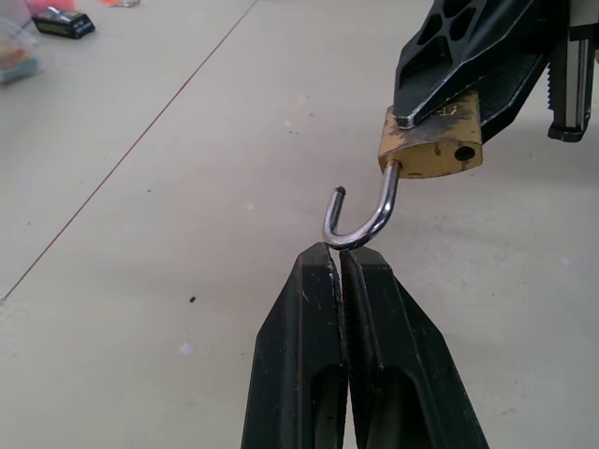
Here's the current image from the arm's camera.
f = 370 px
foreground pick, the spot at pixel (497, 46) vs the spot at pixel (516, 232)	The spot at pixel (497, 46)
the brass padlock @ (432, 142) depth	3.6 inches
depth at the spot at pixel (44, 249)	7.6 inches
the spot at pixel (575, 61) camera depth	4.4 inches
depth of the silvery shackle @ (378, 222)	3.7 inches
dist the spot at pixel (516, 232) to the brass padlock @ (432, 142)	6.2 inches
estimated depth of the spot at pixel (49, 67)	12.1 inches
